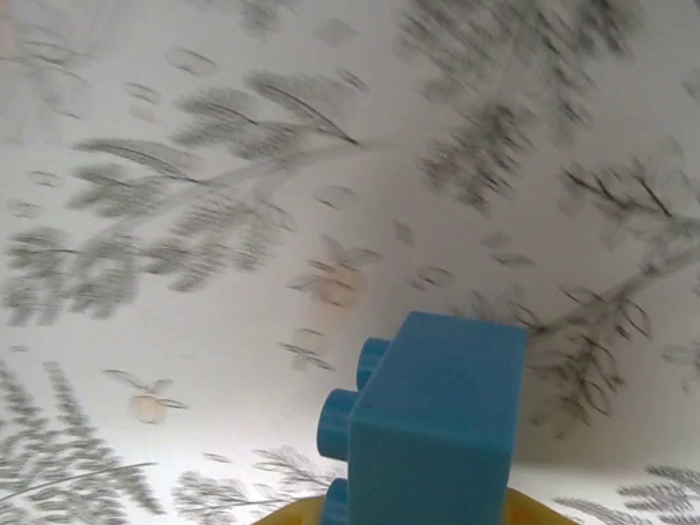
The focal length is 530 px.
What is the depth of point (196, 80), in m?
0.10
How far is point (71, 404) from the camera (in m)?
0.14
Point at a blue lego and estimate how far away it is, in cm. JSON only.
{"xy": [425, 433], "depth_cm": 6.5}
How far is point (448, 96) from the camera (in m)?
0.09
